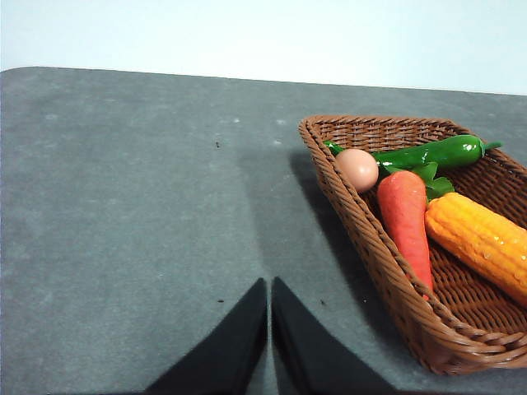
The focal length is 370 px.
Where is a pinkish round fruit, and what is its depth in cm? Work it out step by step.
Position in the image: (357, 169)
Endpoints: (342, 151), (374, 183)
Span in the image = sqrt((374 - 342)**2 + (183 - 151)**2) = 45 px
True span ~ 4.5 cm
Depth = focal length * true span / span in the image = 370 * 4.5 / 45 = 37.0 cm
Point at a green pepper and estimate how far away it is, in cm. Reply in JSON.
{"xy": [428, 154], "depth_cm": 38.8}
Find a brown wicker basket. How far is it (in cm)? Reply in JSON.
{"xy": [386, 271], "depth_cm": 22.4}
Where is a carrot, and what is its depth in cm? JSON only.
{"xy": [406, 218], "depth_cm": 30.1}
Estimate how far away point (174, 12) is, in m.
0.614
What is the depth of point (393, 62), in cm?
72.1
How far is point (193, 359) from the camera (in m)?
0.076
